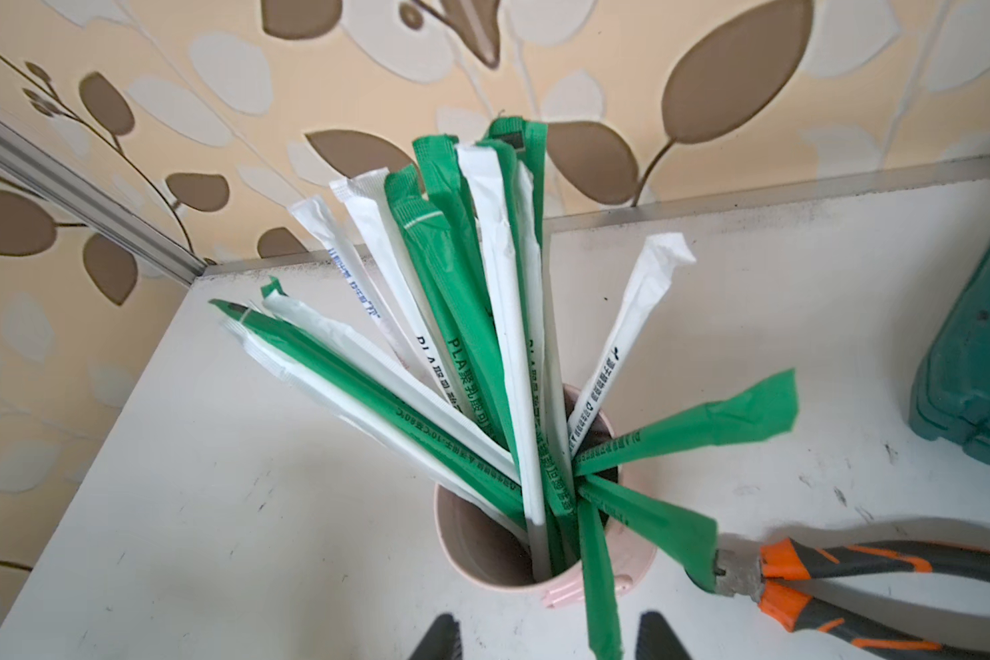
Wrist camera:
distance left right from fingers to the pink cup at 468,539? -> 0.039 metres left
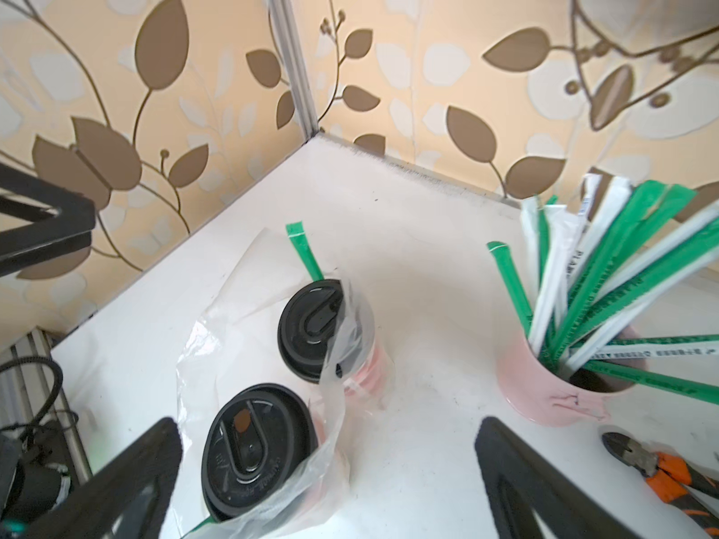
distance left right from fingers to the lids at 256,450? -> 0.050 metres left
